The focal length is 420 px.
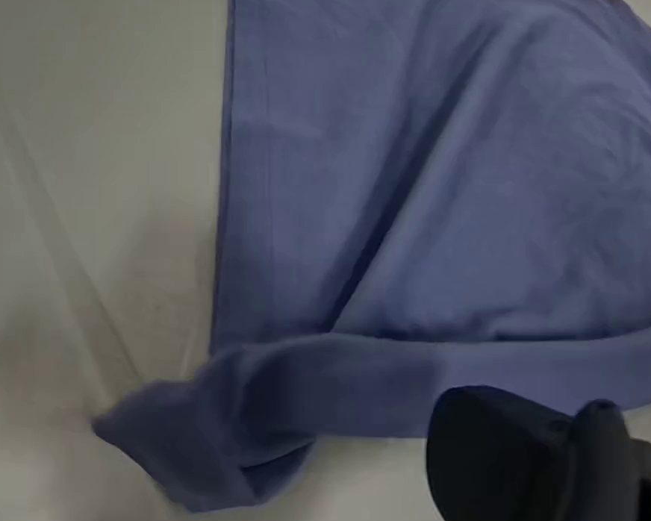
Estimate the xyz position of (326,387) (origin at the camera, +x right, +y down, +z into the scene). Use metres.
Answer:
(0.002, 0.042, 0.139)

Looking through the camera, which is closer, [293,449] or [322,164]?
[293,449]

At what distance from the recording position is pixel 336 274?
7.33 inches

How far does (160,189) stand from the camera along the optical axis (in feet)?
0.589

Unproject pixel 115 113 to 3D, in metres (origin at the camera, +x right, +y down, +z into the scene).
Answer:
(-0.106, -0.075, 0.189)

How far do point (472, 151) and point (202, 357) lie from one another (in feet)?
0.618

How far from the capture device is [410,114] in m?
0.241

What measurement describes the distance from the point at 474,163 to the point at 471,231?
0.046 m

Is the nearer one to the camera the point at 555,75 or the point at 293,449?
the point at 293,449

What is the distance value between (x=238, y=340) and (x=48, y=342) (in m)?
0.075

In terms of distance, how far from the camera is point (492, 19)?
1.085 ft

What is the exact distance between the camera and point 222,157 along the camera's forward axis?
7.69 inches

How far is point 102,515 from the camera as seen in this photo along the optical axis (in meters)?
0.122

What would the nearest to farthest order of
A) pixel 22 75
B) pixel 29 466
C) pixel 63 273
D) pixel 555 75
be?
pixel 29 466, pixel 63 273, pixel 22 75, pixel 555 75

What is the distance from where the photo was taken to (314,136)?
214 millimetres

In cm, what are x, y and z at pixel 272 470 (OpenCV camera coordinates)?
(-1.4, 7.6, 14.3)

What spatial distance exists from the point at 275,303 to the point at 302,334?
1.7 centimetres

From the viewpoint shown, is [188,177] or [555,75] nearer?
[188,177]

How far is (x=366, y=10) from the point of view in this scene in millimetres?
282

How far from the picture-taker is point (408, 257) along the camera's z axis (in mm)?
198

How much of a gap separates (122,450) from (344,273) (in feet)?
0.375

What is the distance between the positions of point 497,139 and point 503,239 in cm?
7.1

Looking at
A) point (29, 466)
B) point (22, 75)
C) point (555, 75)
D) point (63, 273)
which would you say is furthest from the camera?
point (555, 75)
